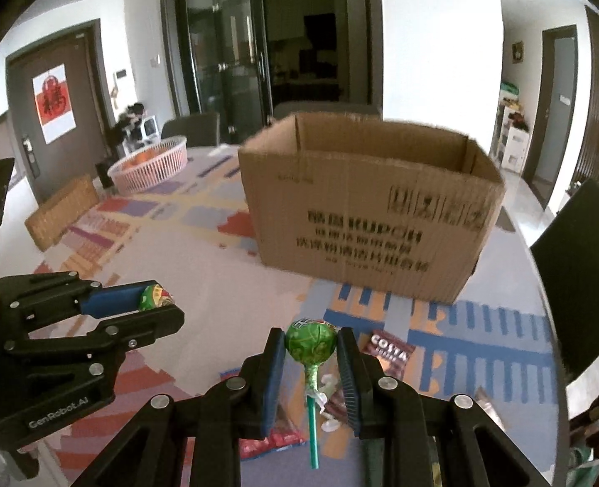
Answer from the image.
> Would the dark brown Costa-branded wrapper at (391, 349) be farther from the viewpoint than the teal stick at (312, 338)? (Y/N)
Y
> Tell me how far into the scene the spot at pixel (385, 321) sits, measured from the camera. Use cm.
about 23.3 centimeters
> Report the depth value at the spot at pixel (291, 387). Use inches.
about 7.5 inches
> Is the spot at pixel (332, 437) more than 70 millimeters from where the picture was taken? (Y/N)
Y
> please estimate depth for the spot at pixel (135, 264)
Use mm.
about 340 millimeters
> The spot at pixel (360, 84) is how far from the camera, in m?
about 1.235 meters
